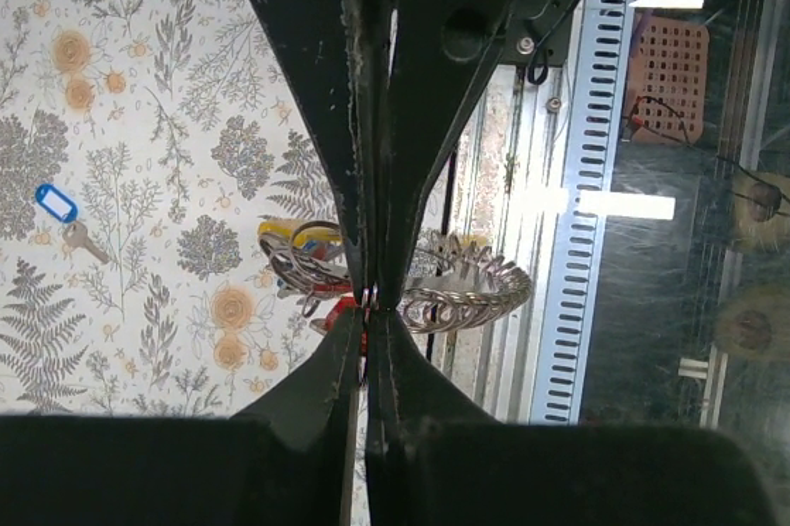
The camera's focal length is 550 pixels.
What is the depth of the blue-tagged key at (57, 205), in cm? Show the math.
Physical span ≈ 4.8 cm
Edges: (37, 188), (74, 219)
Apparent span = √((74 − 37)² + (219 − 188)²) = 48 px
Distance from the camera = focal length × physical span / apparent span = 550 × 4.8 / 48 = 55.0 cm
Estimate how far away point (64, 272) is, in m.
0.527
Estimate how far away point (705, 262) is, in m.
0.448
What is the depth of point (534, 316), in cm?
46.8
